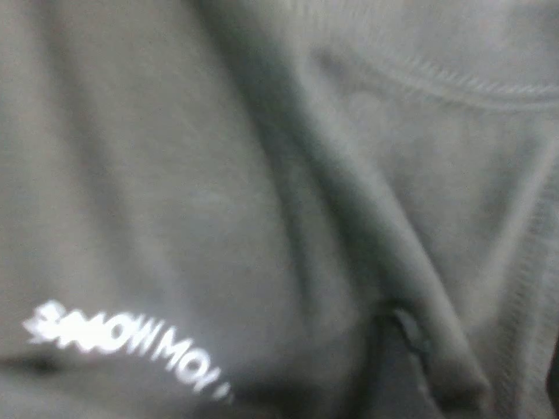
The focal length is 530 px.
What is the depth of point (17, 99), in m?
0.13
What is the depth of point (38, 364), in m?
0.14
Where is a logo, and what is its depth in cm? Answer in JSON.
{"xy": [130, 333], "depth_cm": 13.4}
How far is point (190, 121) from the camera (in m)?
0.13
